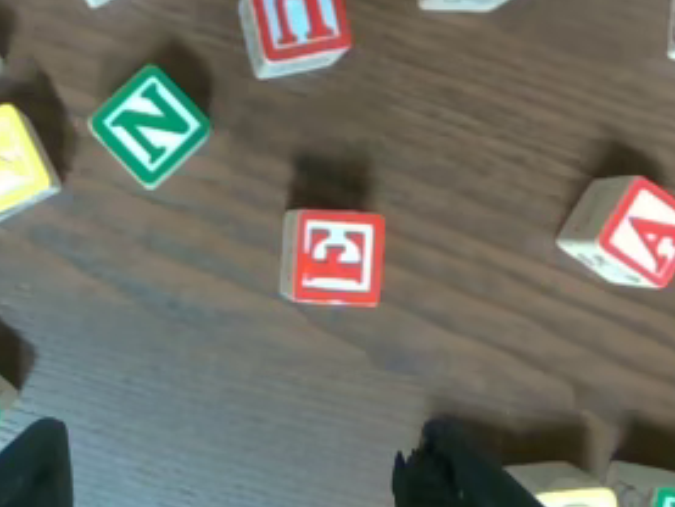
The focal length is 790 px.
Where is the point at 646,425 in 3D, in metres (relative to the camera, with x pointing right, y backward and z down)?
(0.115, -0.321, 0.064)

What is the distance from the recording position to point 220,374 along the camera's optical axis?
0.936 feet

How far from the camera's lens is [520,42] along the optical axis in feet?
1.004

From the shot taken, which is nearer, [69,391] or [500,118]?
[69,391]

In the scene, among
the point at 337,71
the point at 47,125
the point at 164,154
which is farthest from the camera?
the point at 337,71

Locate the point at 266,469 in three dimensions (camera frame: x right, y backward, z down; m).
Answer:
(-0.026, -0.290, 0.077)

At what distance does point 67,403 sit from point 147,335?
0.120 feet

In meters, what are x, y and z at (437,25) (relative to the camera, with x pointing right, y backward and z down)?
(0.037, -0.299, -0.086)

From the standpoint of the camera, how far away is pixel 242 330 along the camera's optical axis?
287mm

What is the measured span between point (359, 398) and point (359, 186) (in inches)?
3.04

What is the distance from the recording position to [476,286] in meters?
0.305

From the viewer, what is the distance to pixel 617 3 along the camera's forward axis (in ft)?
1.030

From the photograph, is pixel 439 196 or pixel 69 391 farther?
pixel 439 196

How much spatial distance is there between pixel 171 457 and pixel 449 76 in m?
0.172

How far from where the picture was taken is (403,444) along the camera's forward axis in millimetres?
301

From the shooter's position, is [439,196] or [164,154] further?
[439,196]

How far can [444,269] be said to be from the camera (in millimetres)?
302

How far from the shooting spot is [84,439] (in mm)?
276

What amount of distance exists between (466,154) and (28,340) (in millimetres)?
173

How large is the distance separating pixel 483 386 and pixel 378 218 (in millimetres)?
84

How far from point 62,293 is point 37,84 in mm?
75

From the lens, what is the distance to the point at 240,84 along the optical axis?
283 mm

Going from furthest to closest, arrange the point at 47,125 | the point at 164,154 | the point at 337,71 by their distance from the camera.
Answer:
the point at 337,71, the point at 47,125, the point at 164,154
